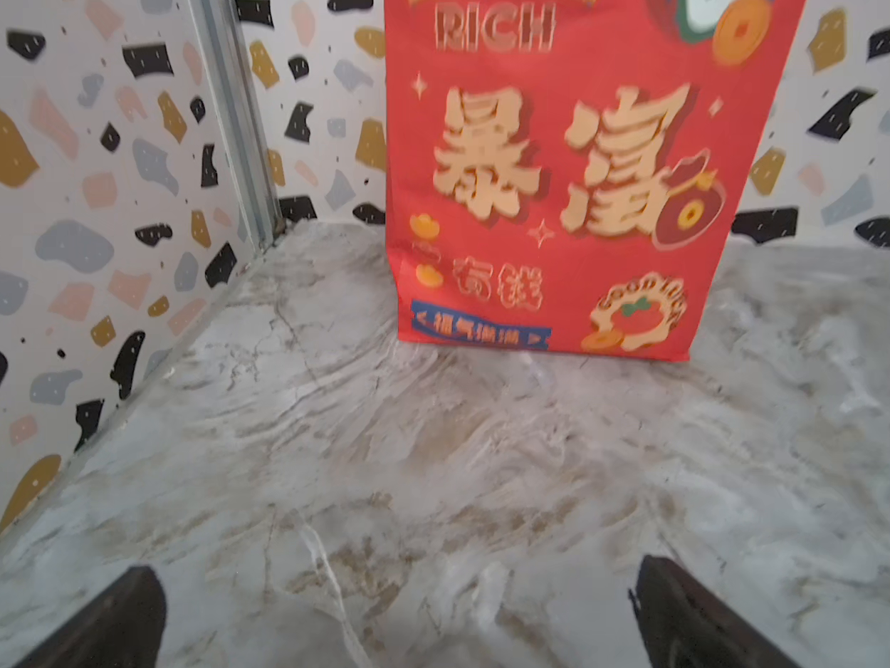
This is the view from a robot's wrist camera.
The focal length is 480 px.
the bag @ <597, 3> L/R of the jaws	right
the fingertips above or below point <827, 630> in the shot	above
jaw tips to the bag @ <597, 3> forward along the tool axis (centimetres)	19
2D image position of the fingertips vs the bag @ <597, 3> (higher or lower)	lower
